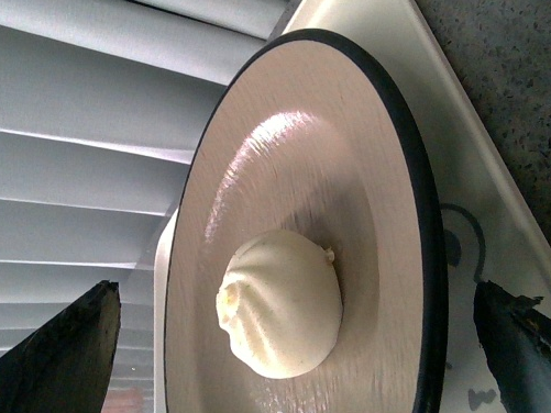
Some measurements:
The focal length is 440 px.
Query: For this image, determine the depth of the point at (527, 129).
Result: approximately 14.2 centimetres
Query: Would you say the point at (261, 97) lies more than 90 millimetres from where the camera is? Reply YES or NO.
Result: YES
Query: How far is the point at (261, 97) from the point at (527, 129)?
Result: approximately 12.0 centimetres
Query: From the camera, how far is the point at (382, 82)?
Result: approximately 12.9 centimetres
